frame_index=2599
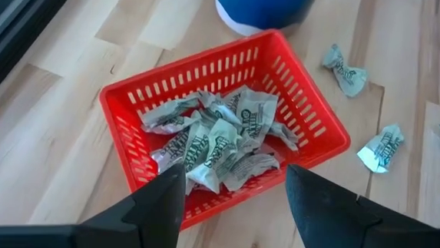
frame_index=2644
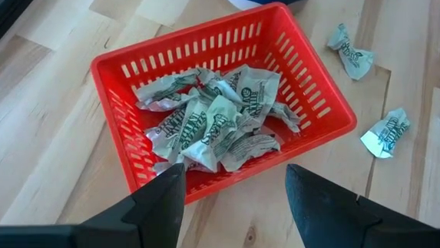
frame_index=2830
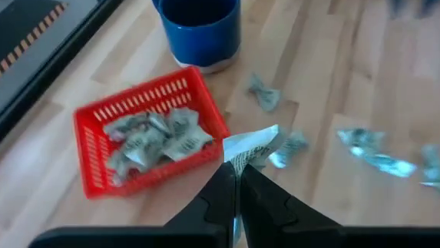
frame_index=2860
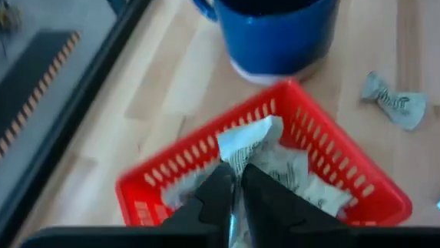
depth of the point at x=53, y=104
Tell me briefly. Roughly 159.7 cm.
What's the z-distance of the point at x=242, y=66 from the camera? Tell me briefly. 24.2 cm from the camera.
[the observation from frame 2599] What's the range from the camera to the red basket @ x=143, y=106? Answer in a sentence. The depth is 20.8 cm.
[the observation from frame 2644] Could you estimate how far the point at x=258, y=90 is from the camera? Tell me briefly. About 20.2 cm.
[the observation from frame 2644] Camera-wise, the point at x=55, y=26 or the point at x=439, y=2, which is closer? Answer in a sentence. Pretty sure it's the point at x=55, y=26.
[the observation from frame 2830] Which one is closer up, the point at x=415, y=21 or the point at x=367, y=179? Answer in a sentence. The point at x=367, y=179 sits closer.
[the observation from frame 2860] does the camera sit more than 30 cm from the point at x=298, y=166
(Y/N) N
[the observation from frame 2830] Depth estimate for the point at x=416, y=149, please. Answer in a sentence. That's 28.7 cm.
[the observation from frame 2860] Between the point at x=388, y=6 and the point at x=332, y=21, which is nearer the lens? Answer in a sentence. Pretty sure it's the point at x=332, y=21.
